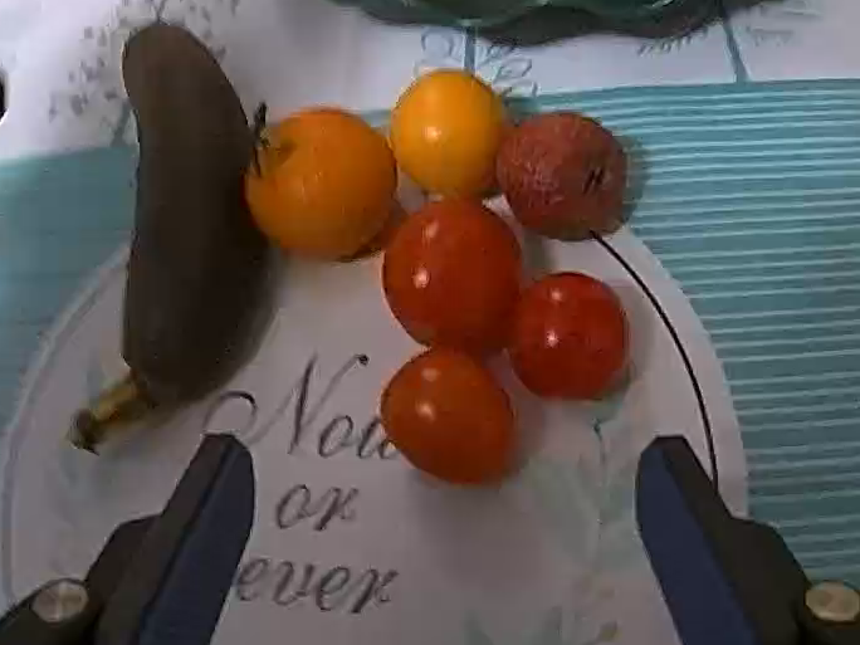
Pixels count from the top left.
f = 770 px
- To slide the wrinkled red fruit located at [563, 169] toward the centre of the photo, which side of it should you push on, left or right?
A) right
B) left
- A
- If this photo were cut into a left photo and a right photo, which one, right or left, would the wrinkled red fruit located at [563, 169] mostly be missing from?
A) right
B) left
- B
